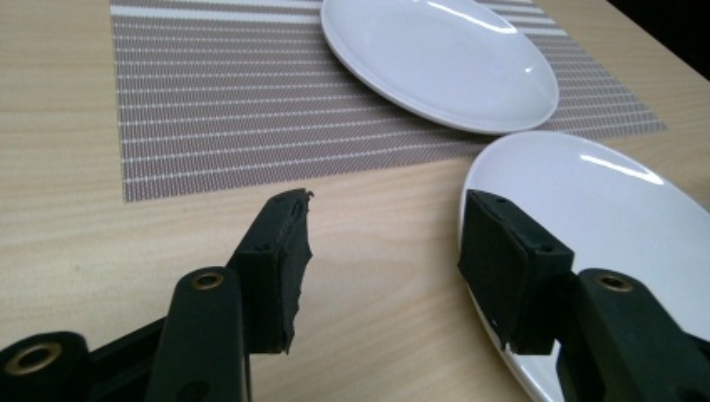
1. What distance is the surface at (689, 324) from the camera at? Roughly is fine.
0.21 m
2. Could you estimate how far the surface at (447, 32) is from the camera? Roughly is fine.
0.33 m
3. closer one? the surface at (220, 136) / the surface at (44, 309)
The surface at (44, 309)
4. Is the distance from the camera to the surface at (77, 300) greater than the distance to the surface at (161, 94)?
No
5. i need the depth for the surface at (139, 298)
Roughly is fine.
0.15 m
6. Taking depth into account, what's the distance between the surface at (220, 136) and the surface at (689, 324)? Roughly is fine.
0.29 m
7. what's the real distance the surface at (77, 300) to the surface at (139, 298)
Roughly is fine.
0.02 m
